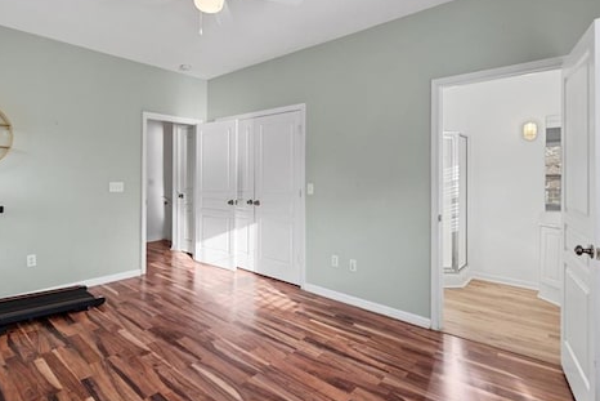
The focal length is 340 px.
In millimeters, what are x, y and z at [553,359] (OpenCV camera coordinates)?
(1762, 1102, 2700)

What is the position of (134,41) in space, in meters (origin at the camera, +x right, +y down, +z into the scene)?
(-1.82, -1.73, 3.35)

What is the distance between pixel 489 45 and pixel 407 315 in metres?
2.33

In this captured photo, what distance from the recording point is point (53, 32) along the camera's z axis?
10.0 feet

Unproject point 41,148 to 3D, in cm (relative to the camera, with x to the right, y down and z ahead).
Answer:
(-271, -54, 320)

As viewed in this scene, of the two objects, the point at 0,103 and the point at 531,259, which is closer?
the point at 0,103

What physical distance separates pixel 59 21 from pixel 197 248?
3.25 metres

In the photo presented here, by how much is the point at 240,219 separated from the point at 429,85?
2.78m

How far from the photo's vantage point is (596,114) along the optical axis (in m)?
1.78

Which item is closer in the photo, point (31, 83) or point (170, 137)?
point (31, 83)

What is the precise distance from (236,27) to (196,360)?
2.91 meters

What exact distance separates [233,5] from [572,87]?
8.15 ft

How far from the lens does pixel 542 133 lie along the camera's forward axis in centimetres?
413

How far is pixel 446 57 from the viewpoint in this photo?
2.88m

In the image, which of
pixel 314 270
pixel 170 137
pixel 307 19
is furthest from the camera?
pixel 170 137

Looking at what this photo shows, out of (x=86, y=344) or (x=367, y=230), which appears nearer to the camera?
(x=86, y=344)

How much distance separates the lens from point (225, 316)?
312cm

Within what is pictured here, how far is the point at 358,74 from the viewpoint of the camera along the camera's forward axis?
337 centimetres

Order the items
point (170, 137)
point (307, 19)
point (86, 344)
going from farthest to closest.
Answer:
point (170, 137)
point (307, 19)
point (86, 344)

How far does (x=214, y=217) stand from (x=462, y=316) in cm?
313

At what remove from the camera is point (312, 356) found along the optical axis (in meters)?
2.53

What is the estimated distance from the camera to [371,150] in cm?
333

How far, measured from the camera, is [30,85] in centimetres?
307
